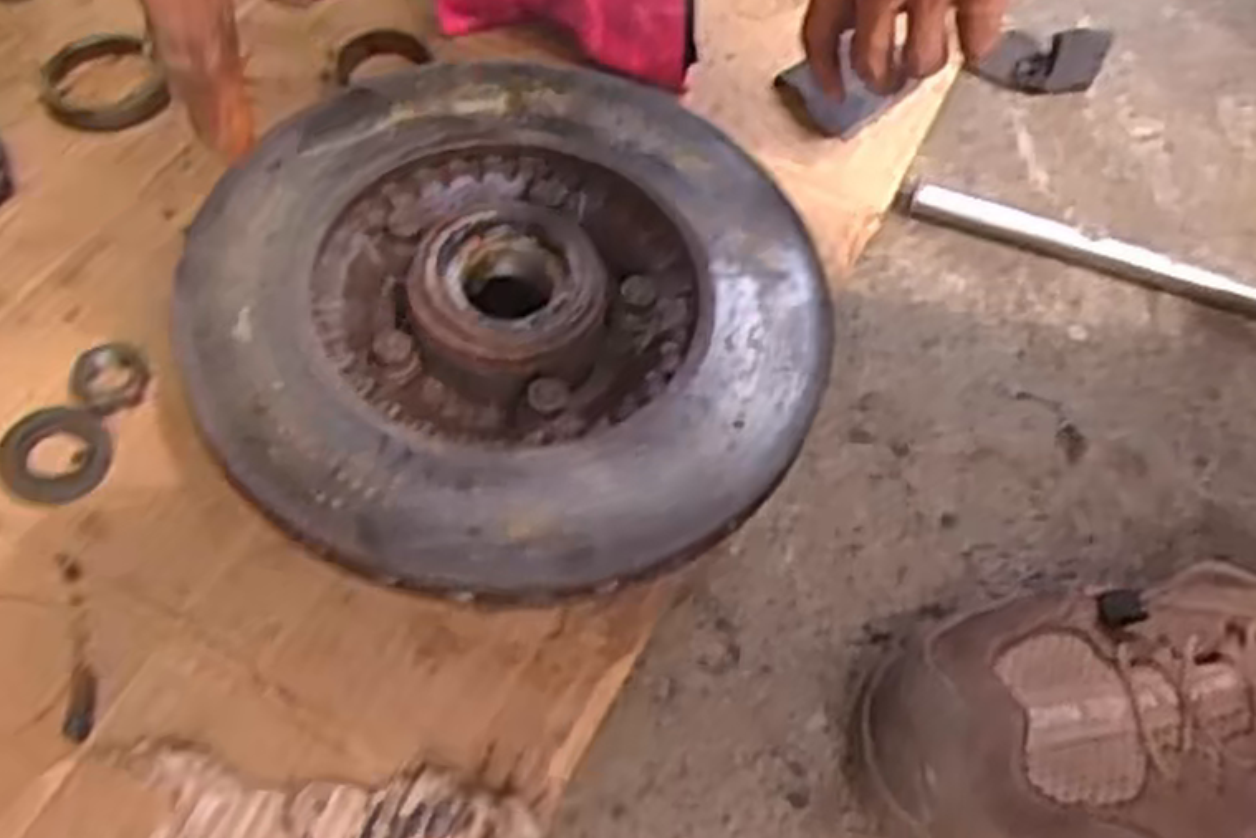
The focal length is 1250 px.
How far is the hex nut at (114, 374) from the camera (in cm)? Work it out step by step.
Edge pixels: (68, 379), (150, 379)
Actual span ≈ 3.5 cm
Span in the image = 150 - 68 = 82 px
Distance = focal length × actual span / span in the image = 1250 × 3.5 / 82 = 53.4 cm
